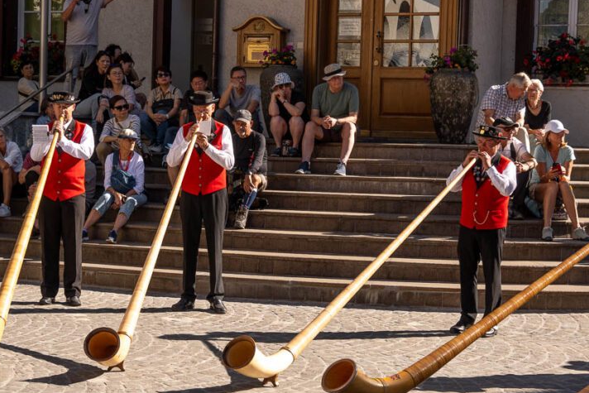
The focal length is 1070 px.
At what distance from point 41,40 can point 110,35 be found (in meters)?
3.02

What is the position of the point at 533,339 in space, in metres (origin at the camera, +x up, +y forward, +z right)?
(-1.06, 7.98, 1.77)

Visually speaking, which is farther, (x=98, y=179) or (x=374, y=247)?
(x=98, y=179)

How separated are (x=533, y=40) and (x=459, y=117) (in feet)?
7.95

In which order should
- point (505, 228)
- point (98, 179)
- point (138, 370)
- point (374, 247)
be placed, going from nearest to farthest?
point (138, 370) < point (505, 228) < point (374, 247) < point (98, 179)

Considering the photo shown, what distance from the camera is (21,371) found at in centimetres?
659

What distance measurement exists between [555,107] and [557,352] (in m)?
7.12

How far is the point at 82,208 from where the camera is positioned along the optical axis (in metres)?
9.23

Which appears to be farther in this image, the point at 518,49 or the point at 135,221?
the point at 518,49

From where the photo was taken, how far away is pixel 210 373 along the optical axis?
6666 millimetres

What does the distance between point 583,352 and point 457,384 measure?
4.80ft

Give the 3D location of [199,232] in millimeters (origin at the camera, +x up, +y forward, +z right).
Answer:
(-313, 9192, -816)

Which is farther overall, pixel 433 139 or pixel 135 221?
pixel 433 139

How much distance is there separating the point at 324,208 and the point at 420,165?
4.17 ft

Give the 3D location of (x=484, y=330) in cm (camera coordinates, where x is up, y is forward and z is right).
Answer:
(-73, 583, 103)

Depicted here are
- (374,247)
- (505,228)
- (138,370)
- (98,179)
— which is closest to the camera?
(138,370)

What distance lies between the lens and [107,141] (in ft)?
39.5

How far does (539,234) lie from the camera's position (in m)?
10.7

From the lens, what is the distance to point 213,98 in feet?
30.0

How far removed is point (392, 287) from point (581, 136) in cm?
553

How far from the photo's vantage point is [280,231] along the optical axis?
11009 millimetres

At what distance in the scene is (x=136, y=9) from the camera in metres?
16.2

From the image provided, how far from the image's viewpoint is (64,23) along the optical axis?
16456 millimetres
